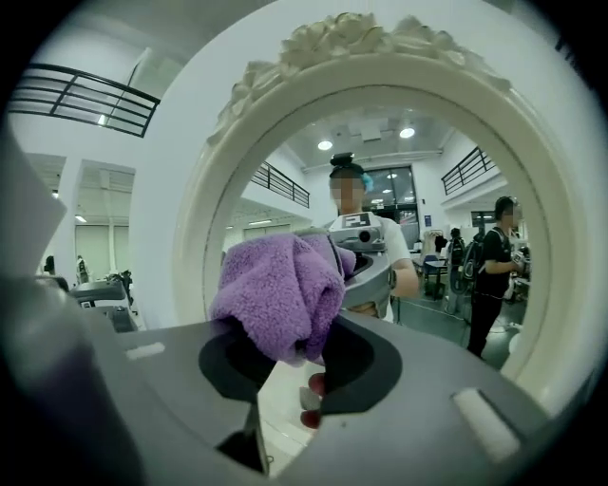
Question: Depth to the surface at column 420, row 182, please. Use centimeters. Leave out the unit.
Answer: 469.8

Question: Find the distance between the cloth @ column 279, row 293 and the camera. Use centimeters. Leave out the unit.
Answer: 7.1

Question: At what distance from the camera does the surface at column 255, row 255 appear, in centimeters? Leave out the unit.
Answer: 8.9

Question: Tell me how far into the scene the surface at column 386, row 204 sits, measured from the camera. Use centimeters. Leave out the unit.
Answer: 543.7

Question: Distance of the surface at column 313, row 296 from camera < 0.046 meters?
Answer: no

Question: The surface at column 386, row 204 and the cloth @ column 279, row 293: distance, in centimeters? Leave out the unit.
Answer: 653.7

